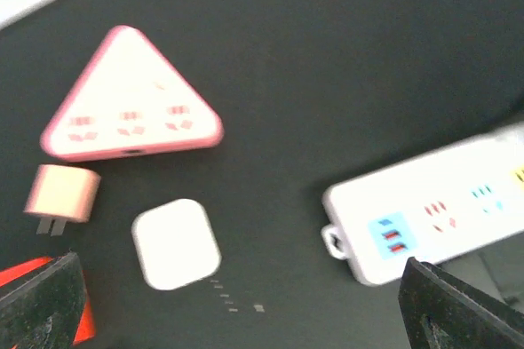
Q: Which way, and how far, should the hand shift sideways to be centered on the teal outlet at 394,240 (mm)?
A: 115 millimeters to the right.
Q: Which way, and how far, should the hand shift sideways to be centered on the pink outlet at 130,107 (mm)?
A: 101 millimeters to the left.
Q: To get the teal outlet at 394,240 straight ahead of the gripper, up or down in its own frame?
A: Down.
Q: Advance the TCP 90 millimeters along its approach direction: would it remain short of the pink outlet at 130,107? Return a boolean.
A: True
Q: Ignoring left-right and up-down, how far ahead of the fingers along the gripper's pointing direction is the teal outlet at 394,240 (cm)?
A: 14.1 centimeters.
